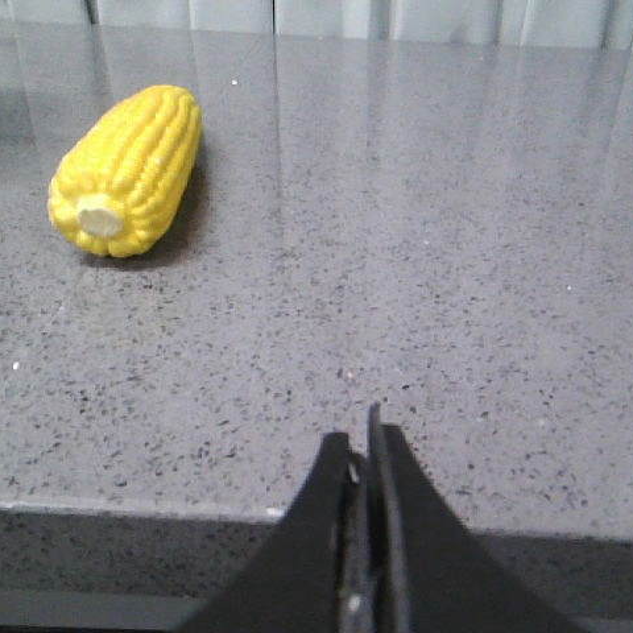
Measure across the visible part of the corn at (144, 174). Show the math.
Actual span ≈ 4.9 cm
Edges: (78, 141), (182, 193)
Apparent span = sqrt((182 - 78)^2 + (193 - 141)^2) = 116 px
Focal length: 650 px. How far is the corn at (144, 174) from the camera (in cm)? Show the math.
Depth = focal length * actual span / apparent span = 650 * 4.9 / 116 = 27.5 cm
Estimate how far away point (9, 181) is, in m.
0.35
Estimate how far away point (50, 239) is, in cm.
30.2
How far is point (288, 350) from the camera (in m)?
0.24
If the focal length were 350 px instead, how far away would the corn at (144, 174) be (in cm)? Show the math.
Depth = focal length * actual span / apparent span = 350 * 4.9 / 116 = 14.8 cm
